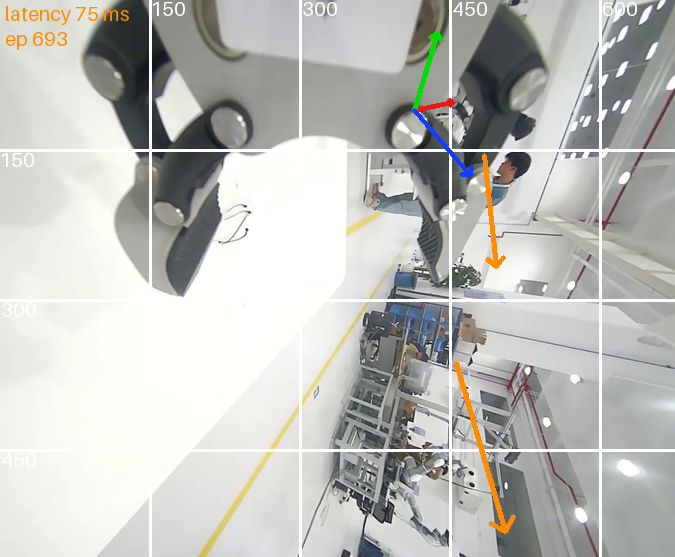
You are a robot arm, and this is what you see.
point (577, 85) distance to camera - 451 centimetres.
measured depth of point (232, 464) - 158 centimetres.
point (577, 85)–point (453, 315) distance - 502 centimetres.
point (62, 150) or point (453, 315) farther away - Point (453, 315).
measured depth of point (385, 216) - 393 centimetres.
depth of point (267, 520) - 215 centimetres.
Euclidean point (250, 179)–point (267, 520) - 287 centimetres.
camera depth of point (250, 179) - 40 centimetres.
